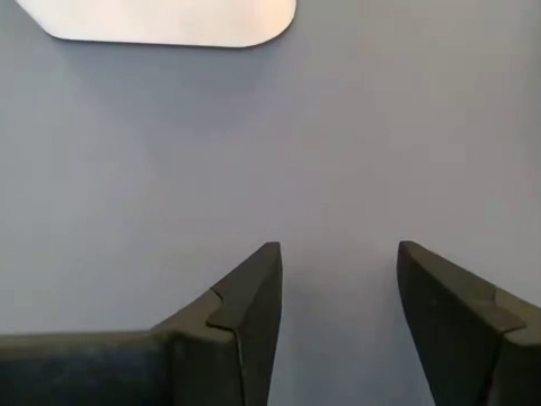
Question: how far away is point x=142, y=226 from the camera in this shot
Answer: 13.8 cm.

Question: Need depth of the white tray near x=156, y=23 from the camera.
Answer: 15.8 cm.

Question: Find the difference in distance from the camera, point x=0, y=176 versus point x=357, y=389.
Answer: 5.2 cm.

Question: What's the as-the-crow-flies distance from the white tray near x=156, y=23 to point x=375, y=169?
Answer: 11.0 cm.

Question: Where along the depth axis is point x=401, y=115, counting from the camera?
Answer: 14.8 cm.

